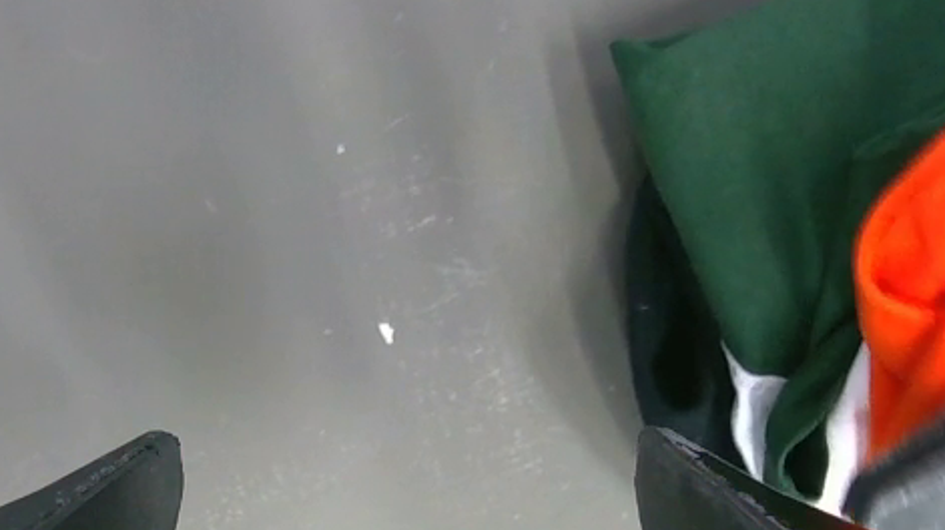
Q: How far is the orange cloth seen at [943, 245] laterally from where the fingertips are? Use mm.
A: 115 mm to the right
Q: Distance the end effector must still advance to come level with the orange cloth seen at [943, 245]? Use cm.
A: Approximately 4.4 cm
